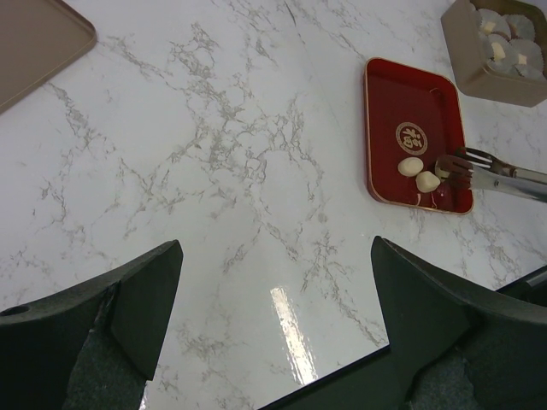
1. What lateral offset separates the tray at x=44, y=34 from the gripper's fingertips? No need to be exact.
28 cm to the left
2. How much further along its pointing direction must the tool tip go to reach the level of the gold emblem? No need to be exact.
32 cm
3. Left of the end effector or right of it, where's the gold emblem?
Right
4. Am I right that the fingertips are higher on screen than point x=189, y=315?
Yes
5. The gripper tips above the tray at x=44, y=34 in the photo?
No
